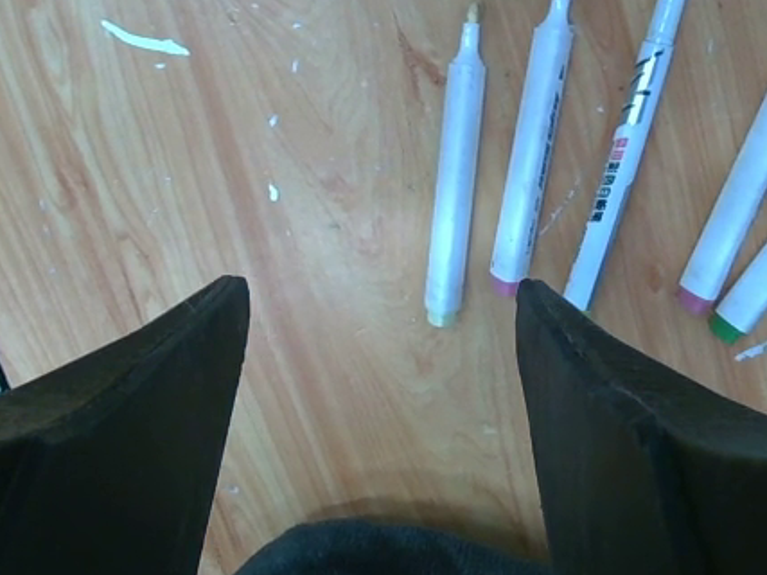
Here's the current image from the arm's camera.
Left of the end effector or right of it, where's the slim white plastic pen at (464, 74)? right
Measured only along the gripper's pointing direction, how far away from the fingertips is the slim white plastic pen at (464, 74)? 103 millimeters
